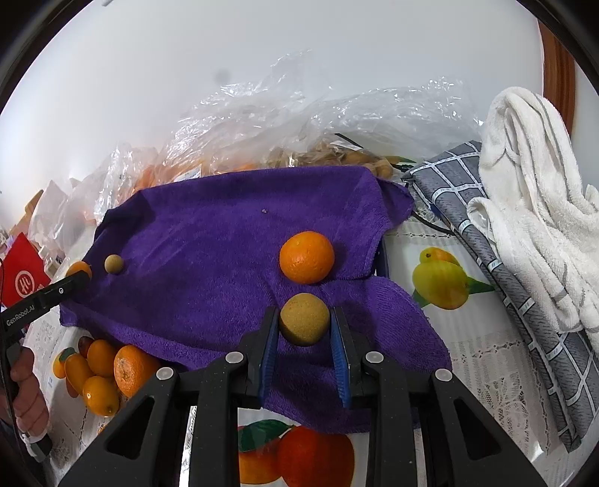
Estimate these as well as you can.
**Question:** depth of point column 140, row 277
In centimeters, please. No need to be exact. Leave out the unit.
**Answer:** 20

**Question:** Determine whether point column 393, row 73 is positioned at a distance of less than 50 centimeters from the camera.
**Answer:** yes

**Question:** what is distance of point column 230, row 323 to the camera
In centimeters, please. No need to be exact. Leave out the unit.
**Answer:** 15

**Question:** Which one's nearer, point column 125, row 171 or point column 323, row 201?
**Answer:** point column 323, row 201

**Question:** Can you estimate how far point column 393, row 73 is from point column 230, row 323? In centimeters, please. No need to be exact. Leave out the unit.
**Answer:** 36

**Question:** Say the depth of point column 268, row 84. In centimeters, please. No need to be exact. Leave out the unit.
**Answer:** 23

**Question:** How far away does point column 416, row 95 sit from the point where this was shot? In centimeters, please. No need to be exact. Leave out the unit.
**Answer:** 17

